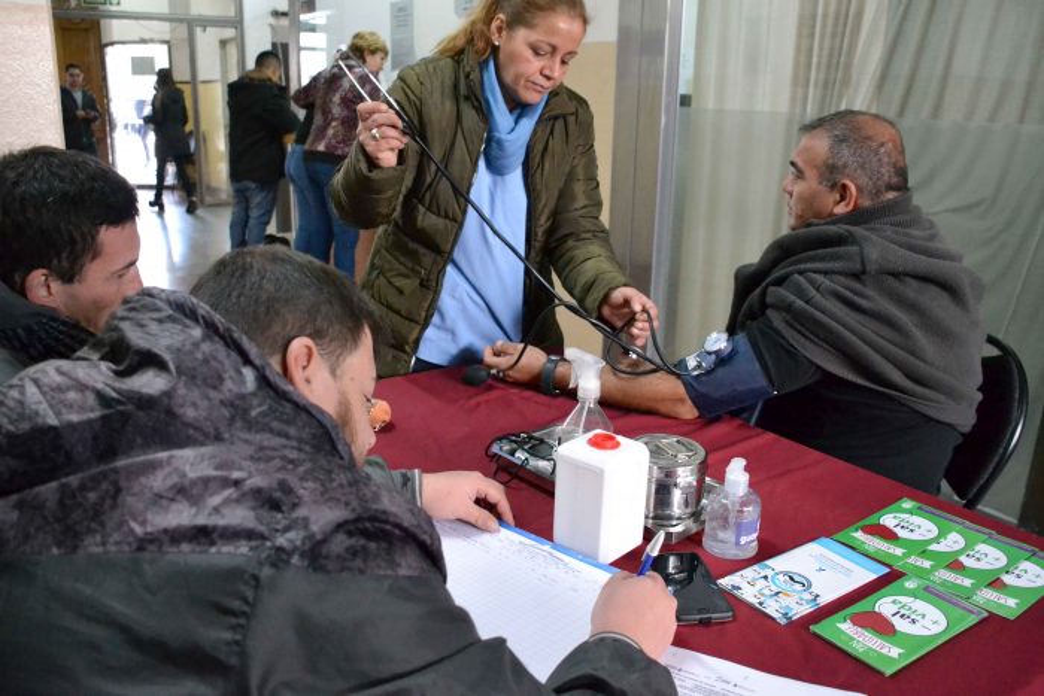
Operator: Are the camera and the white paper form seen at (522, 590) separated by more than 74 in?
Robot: no
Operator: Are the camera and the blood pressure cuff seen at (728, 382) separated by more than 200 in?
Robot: no
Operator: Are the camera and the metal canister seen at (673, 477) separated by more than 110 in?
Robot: no
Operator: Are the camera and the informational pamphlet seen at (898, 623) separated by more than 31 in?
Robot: yes
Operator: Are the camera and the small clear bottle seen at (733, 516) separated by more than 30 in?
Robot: yes
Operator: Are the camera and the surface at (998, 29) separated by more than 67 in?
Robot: yes
